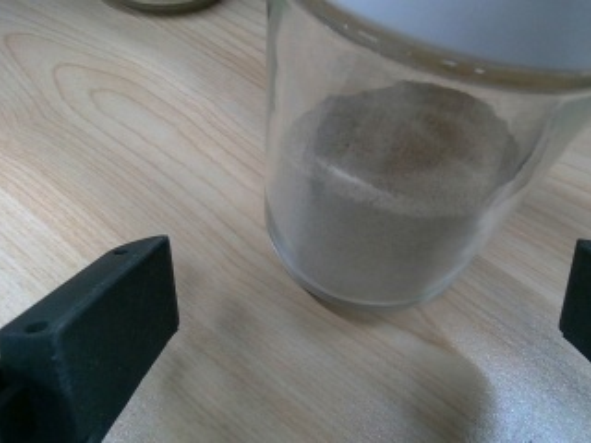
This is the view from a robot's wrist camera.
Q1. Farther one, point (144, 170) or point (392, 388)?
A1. Point (144, 170)

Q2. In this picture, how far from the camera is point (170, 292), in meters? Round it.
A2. About 0.09 metres

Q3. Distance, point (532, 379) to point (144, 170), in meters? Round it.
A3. About 0.15 metres

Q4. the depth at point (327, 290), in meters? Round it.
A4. About 0.12 metres

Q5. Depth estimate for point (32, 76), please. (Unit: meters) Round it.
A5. About 0.18 metres

